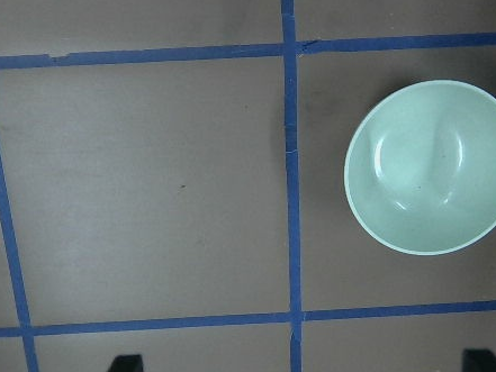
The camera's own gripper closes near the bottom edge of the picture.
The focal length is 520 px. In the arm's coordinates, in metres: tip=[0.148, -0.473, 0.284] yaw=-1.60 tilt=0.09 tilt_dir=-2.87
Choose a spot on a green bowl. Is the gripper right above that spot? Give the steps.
Green bowl: pixel (434, 164)
Where the gripper would land: (266, 177)
Error right in the picture ≈ 0.141 m
Error up in the picture ≈ 0.007 m
Picture right, in the arm's axes = (cos(yaw), sin(yaw)) = (cos(-1.60), sin(-1.60)) = (-0.029, -1.000)
Picture up, in the arm's axes = (-sin(yaw), cos(yaw)) = (1.000, -0.029)
Move = error right × picture right + error up × picture up = 0.141 × (-0.029, -1.000) + 0.007 × (1.000, -0.029) = (0.003, -0.141) m
Goal = tip + move = (0.148, -0.473) + (0.003, -0.141) = (0.151, -0.614) m
Length of the move = √(0.003² + (-0.141)²) = 0.141 m
Lined up (within 0.02 m)? 0.141 ≥ 0.02, so no
